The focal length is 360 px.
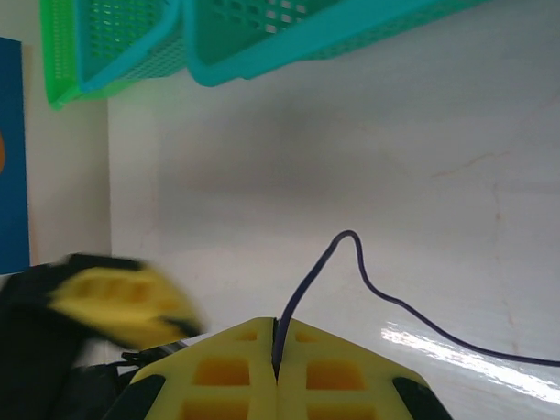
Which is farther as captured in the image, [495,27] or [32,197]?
[32,197]

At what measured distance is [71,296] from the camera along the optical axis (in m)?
0.153

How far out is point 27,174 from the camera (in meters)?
0.630

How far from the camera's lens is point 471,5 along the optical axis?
0.650 feet

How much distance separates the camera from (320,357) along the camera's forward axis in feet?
0.232

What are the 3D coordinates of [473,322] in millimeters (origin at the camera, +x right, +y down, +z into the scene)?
(115, 67, 215)

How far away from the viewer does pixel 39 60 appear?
0.636 metres

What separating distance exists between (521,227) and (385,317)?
0.353ft

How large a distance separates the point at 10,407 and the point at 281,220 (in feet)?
0.754

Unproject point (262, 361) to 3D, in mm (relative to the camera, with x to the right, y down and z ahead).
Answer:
(-3, 29, 68)

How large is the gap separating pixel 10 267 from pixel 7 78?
0.329 m

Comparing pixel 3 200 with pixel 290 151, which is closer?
pixel 290 151

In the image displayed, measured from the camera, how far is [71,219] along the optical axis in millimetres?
683

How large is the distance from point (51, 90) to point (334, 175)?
57.4 centimetres

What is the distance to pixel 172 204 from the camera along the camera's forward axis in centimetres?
49.2

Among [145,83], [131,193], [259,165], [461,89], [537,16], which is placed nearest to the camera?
[537,16]

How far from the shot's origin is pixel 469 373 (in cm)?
21.8

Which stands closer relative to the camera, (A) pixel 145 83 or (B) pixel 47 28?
(A) pixel 145 83

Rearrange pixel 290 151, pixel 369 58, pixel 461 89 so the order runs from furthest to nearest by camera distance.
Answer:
pixel 290 151, pixel 369 58, pixel 461 89

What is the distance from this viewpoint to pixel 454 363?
0.736 feet

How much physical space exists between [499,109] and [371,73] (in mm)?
90

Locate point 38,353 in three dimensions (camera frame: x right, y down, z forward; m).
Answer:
(-0.108, 0.064, 0.158)

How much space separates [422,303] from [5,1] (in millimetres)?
790
